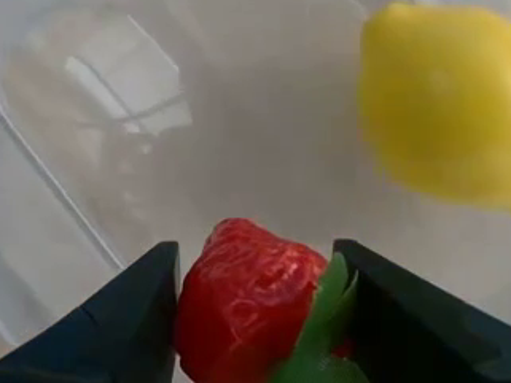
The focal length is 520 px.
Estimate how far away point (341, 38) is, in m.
0.15
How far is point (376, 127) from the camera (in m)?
0.13
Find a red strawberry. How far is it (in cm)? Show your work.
Position in the image: (255, 274)
Edges: (183, 287), (296, 338)
Size in pixels = √((296 − 183)² + (338 − 287)²) = 124 px
Physical size ≈ 2.1 cm
Distance = focal length × physical size ÷ size in pixels = 520 × 2.1 ÷ 124 = 8.8 cm
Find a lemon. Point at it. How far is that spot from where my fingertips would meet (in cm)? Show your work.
Where the fingertips would meet: at (262, 264), depth ≈ 10.9 cm
Lemon: at (464, 118), depth ≈ 11.4 cm
Forward = object depth − fingertip depth = 11.4 − 10.9 = 0.5 cm
Right of the fingertips ≈ 4.5 cm
Down from the fingertips ≈ -3.1 cm
Straight-line distance = √(forward² + right² + down²) = √(0.5² + 4.5² + (-3.1)²) = 5.5 cm
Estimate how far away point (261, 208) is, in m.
0.16
